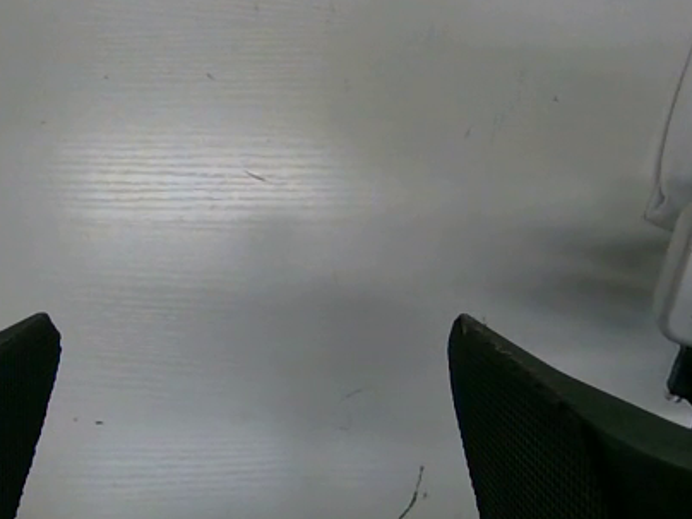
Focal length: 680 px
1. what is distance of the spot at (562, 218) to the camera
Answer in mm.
About 372 mm from the camera.
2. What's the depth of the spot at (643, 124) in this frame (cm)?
About 37.4 cm.
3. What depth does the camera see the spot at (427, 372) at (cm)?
The depth is 36.9 cm.
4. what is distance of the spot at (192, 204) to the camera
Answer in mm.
Roughly 349 mm.
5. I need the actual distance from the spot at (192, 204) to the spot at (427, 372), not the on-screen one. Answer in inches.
It comes to 6.1 in.
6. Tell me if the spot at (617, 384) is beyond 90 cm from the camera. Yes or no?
No
